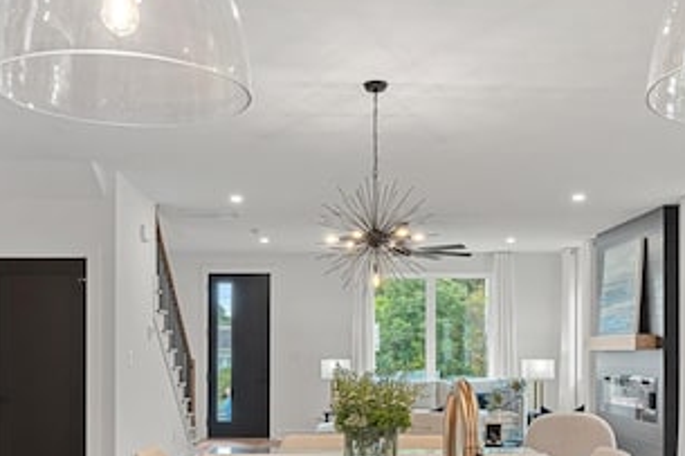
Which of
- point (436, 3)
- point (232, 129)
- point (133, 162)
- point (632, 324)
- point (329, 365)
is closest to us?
point (436, 3)

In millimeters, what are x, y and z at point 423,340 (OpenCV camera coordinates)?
(1110, 1537, 11798)

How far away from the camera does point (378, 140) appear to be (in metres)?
5.48

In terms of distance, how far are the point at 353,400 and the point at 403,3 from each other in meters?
1.92

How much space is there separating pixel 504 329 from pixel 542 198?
442 cm

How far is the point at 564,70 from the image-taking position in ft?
13.0

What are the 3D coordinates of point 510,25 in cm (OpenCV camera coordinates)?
(67, -79, 344)

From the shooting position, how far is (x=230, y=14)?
142 centimetres

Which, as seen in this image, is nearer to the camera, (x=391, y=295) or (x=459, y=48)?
(x=459, y=48)

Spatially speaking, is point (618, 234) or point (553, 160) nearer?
point (553, 160)

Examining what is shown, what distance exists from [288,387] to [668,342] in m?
5.83

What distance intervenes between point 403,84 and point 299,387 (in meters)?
8.12

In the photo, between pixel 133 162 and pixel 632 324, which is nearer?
pixel 133 162

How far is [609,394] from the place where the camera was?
30.0 ft

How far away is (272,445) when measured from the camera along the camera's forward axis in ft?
35.4

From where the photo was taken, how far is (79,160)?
20.8 ft

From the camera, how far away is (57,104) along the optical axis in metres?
1.69

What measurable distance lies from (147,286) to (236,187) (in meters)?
1.24

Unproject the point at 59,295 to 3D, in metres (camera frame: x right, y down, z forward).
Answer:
(-2.04, 0.51, 6.77)

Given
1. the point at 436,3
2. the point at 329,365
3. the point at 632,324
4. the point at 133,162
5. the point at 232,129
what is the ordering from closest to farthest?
the point at 436,3
the point at 232,129
the point at 133,162
the point at 632,324
the point at 329,365

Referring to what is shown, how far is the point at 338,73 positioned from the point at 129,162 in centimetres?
266

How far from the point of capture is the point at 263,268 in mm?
12073

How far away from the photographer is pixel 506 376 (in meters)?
11.4
